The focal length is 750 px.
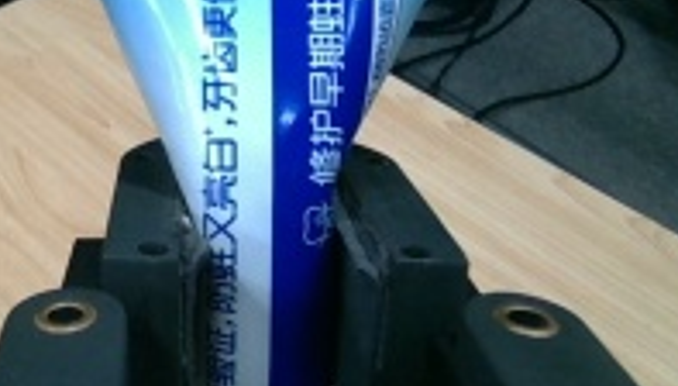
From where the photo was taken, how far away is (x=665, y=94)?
159.8cm

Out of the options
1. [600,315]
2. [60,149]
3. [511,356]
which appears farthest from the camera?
[60,149]

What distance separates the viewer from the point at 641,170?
56.85 inches

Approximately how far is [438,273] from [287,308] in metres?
0.02

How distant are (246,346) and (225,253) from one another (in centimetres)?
1.2

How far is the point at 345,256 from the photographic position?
0.09 m

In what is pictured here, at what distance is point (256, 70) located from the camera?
0.08m

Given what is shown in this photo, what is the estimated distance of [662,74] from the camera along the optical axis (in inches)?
64.72

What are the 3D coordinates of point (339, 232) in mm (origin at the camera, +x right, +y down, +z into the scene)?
(0, 5, 88)

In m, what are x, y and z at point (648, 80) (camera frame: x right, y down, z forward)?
(0.603, -0.225, 1.628)

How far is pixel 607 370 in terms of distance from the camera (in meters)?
0.07

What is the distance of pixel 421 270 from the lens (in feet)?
0.25

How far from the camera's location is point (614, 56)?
5.491ft

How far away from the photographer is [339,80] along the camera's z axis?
83mm

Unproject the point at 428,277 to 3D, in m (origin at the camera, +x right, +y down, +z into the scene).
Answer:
(0.008, 0.008, 0.078)

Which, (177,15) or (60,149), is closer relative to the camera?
(177,15)

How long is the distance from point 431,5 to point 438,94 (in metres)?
0.30

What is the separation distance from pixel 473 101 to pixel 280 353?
1484 millimetres

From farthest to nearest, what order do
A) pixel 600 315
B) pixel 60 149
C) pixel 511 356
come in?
pixel 60 149
pixel 600 315
pixel 511 356

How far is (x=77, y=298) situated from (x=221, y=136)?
0.078 feet

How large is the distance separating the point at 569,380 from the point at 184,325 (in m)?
0.04

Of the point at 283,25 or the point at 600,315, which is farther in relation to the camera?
the point at 600,315
